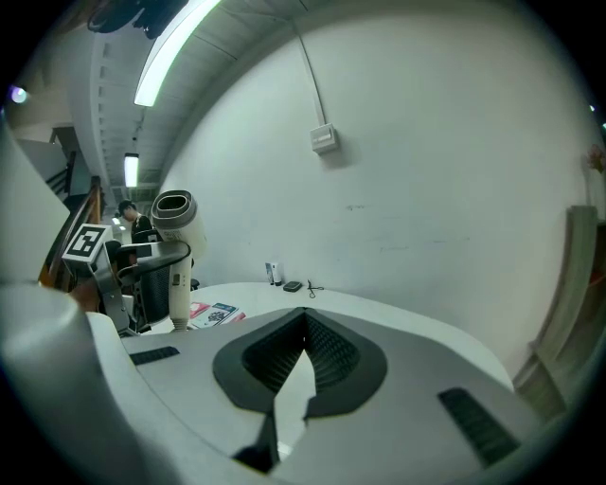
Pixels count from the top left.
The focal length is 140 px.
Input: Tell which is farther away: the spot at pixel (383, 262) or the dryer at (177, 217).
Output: Probably the spot at pixel (383, 262).
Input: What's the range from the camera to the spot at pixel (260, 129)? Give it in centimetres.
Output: 61.0 cm.
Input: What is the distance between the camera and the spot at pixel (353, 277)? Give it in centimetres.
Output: The depth is 50.5 cm.
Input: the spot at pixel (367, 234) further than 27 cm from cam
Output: yes
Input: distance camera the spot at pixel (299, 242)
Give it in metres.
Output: 0.602 m.
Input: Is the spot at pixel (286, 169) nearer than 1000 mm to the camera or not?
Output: yes
